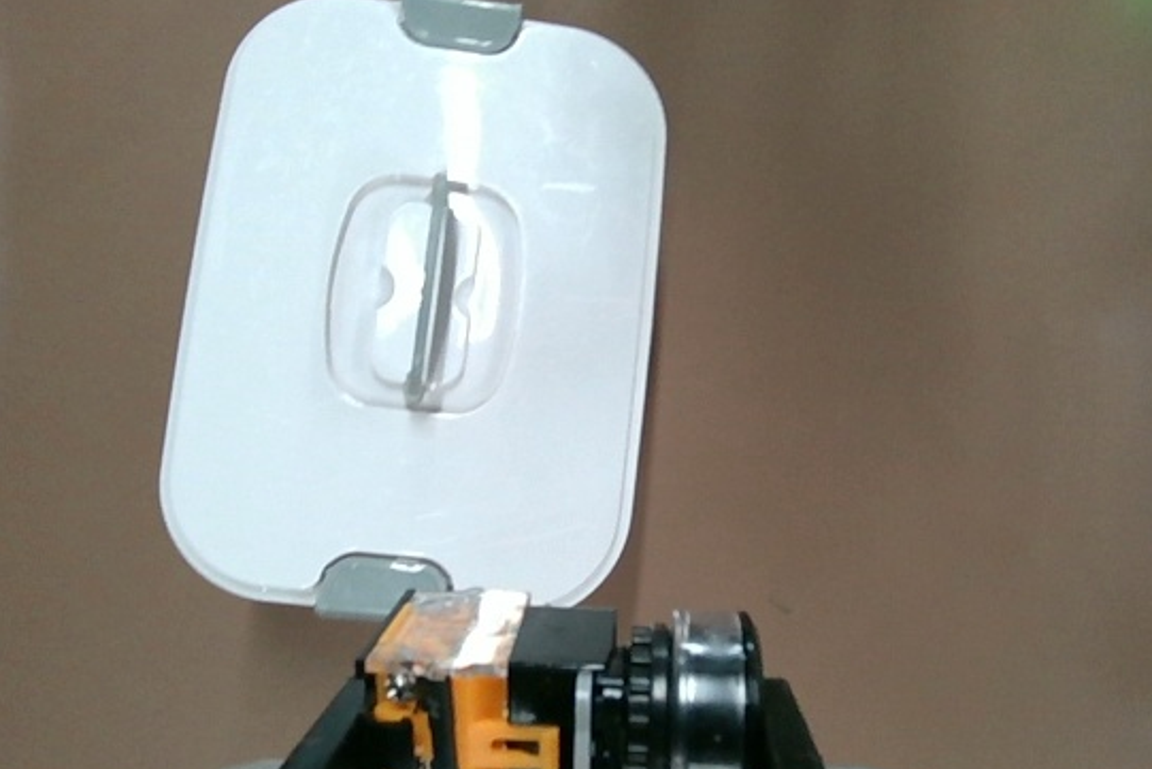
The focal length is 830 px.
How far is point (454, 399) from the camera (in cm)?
42.6
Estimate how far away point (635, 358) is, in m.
0.440
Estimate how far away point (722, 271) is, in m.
0.609
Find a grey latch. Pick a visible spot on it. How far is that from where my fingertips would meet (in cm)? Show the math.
Where the fingertips would meet: pixel (566, 743), depth ≈ 16.4 cm
Grey latch: pixel (448, 22), depth ≈ 44.2 cm
Forward = object depth − fingertip depth = 44.2 − 16.4 = 27.8 cm
Right of the fingertips ≈ -8.1 cm
Down from the fingertips ≈ -28.2 cm
Distance = √(forward² + right² + down²) = √(27.8² + (-8.1)² + (-28.2)²) = 40.4 cm
